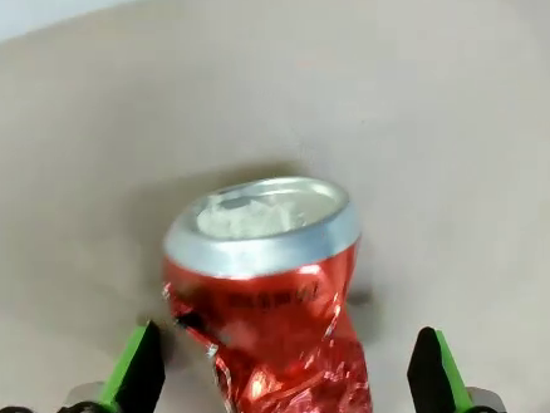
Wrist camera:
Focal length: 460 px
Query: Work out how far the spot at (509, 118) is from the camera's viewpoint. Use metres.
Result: 0.159 metres
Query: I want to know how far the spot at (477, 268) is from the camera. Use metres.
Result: 0.173 metres
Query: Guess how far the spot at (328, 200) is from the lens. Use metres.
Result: 0.122 metres
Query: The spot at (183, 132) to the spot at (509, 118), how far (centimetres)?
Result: 12.1 centimetres
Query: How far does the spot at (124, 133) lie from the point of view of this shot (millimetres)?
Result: 129 millimetres
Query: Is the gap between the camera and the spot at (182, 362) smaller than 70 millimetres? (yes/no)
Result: no
